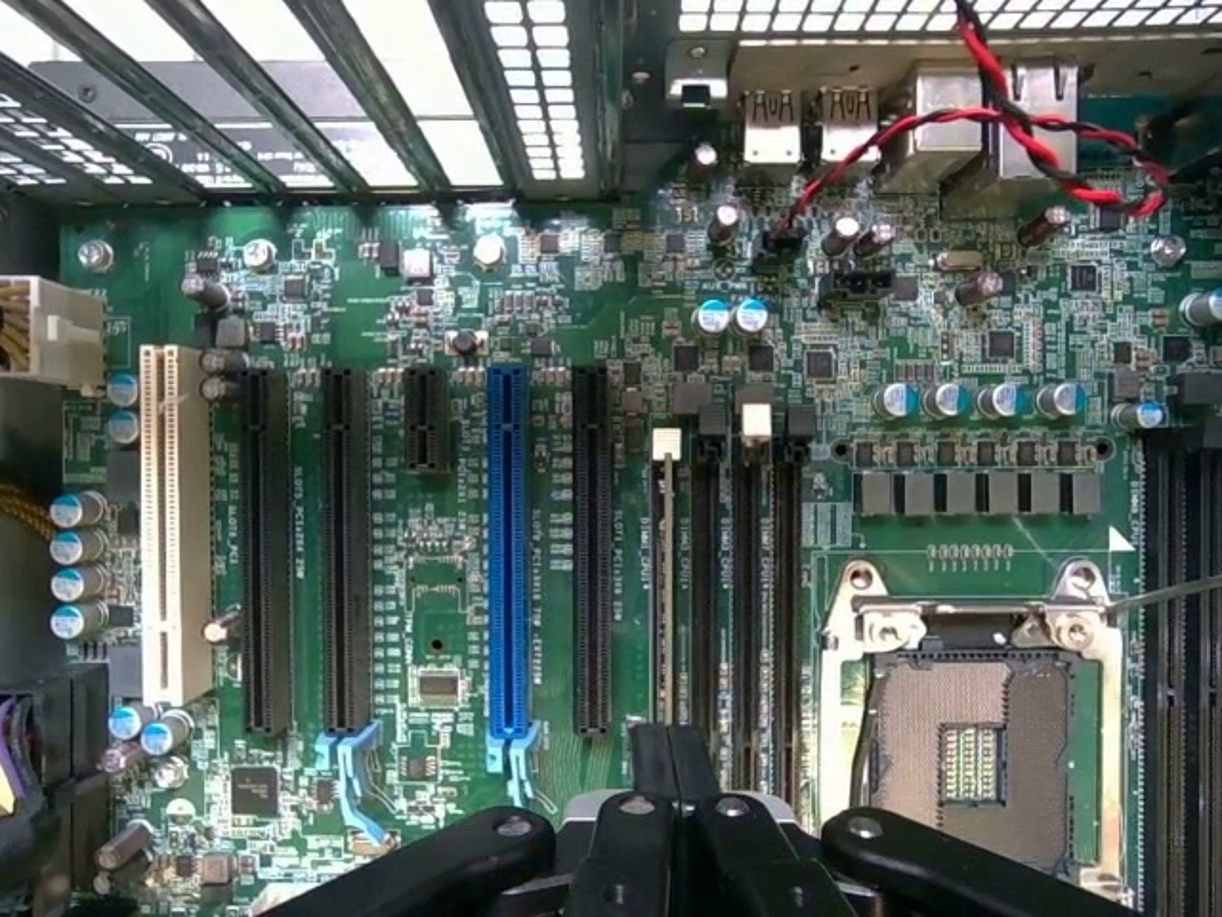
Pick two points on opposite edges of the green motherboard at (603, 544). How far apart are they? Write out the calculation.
Actual size ≈ 23.6 cm
Edges: (213, 550), (1142, 537)
Size in the image = √((1142 − 213)² + (550 − 537)²) = 929 px
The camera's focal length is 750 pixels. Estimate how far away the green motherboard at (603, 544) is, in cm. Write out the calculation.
Depth = focal length × actual size / size in the image = 750 × 23.6 / 929 = 19.1 cm
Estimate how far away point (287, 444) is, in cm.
18.9
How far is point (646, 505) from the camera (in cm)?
18.9
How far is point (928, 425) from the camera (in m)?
0.189
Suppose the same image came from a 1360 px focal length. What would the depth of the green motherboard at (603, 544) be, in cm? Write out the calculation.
Depth = focal length × actual size / size in the image = 1360 × 23.6 / 929 = 34.5 cm
